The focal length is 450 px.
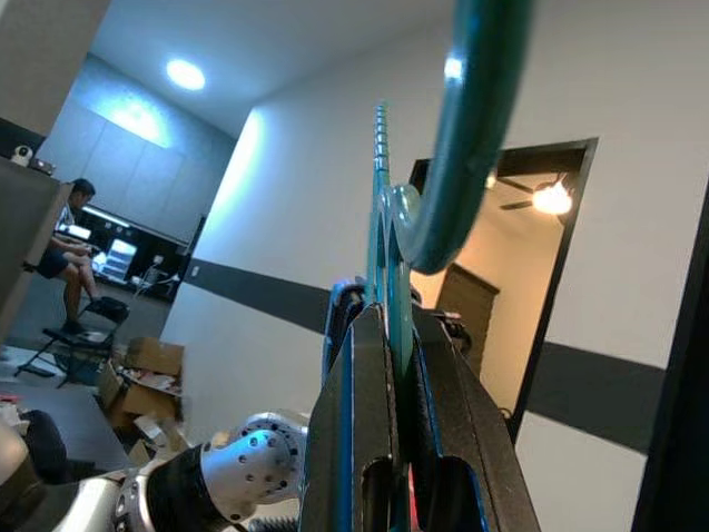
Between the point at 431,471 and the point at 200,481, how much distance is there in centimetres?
30.6

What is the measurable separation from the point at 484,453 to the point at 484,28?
6.4 cm

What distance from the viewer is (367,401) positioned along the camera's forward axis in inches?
2.78

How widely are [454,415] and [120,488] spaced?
0.35 meters

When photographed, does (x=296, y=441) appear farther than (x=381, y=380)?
Yes

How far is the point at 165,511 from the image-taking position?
12.24 inches

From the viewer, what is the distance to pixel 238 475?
0.32 m

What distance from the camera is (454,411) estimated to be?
0.07 m

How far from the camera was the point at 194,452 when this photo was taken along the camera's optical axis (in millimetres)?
338

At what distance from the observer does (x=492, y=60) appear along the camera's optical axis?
2.75 inches

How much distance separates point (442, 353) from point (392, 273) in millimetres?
21

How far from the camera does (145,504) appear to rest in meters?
0.31

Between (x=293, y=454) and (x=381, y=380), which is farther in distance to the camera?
(x=293, y=454)

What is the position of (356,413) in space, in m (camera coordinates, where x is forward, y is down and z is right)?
(0.069, 0.022, 0.000)

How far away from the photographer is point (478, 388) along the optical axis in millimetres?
73

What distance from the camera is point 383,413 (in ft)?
0.23

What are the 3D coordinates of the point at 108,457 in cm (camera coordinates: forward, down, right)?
(92.3, 39.1, -50.1)

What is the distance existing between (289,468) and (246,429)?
0.04m

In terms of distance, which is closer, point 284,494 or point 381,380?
point 381,380

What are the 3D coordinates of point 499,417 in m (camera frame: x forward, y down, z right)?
(0.070, 0.024, 0.023)
